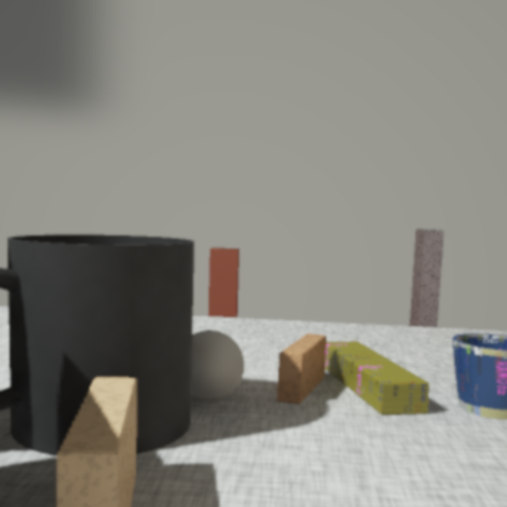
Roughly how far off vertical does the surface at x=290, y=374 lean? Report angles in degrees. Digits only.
0

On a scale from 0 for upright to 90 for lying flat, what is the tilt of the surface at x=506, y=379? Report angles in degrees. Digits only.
9

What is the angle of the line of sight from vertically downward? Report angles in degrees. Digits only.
86

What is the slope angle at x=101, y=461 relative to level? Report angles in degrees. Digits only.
88

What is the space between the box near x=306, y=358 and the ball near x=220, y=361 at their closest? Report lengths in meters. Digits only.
0.021

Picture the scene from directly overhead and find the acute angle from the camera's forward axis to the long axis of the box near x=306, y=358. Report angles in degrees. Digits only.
20

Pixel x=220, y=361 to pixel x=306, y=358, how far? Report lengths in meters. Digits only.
0.057

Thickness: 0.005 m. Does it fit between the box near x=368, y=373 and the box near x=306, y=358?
Yes

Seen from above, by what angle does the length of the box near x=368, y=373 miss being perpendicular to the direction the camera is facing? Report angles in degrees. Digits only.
78

